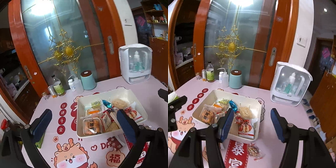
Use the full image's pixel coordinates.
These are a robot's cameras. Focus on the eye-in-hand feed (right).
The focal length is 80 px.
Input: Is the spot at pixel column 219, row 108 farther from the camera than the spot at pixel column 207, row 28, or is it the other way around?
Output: The spot at pixel column 207, row 28.
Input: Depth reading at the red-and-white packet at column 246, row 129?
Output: Approximately 31.2 cm.
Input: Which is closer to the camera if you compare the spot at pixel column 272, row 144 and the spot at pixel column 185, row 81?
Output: The spot at pixel column 272, row 144.
